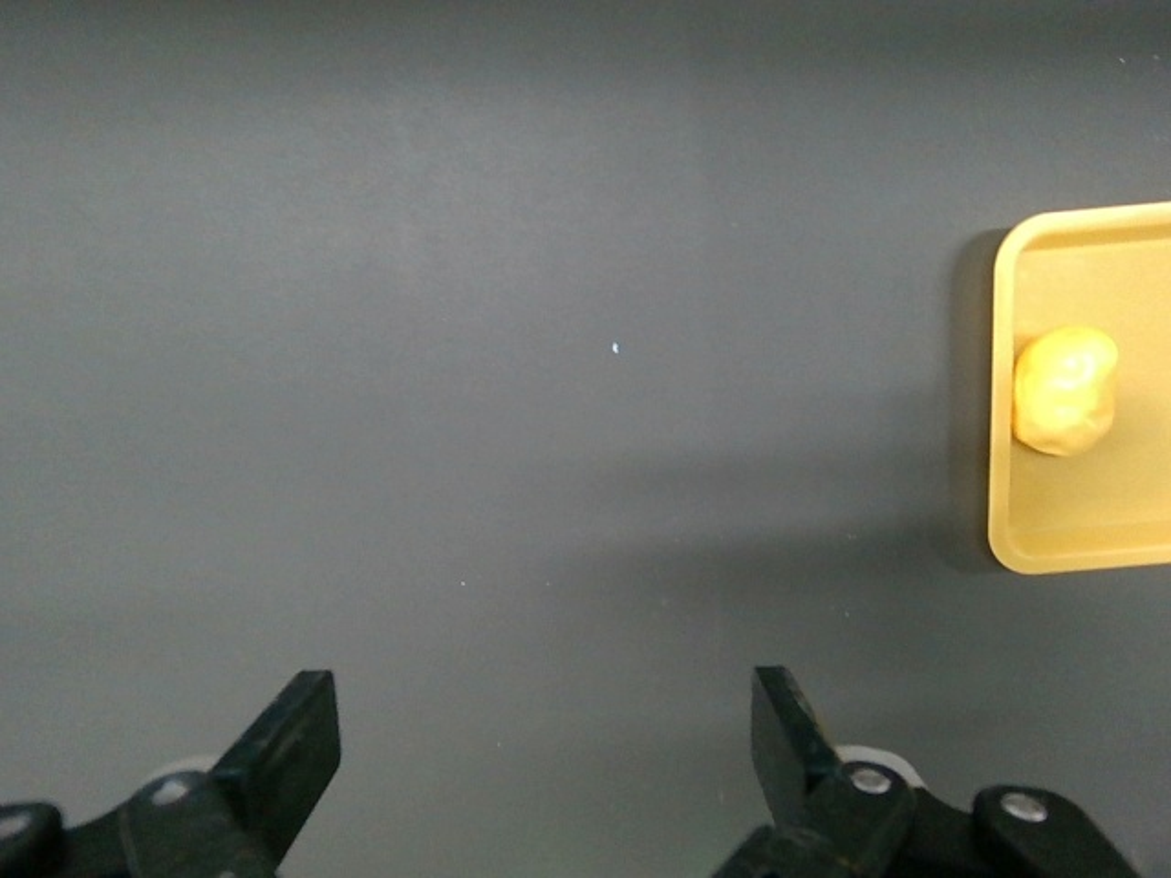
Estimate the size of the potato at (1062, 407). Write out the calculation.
Actual span ≈ 9.2 cm
Edge pixels: (1058, 456), (1069, 327)
Span in the image = √((1069 - 1058)² + (456 - 327)²) = 129 px
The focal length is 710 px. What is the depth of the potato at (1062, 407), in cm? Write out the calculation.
Depth = focal length · actual span / span in the image = 710 · 9.2 / 129 = 50.6 cm
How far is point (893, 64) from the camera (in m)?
0.49
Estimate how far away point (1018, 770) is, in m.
0.60
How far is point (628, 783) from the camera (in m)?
0.60
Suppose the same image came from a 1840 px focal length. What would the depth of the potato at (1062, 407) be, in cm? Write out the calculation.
Depth = focal length · actual span / span in the image = 1840 · 9.2 / 129 = 131.2 cm
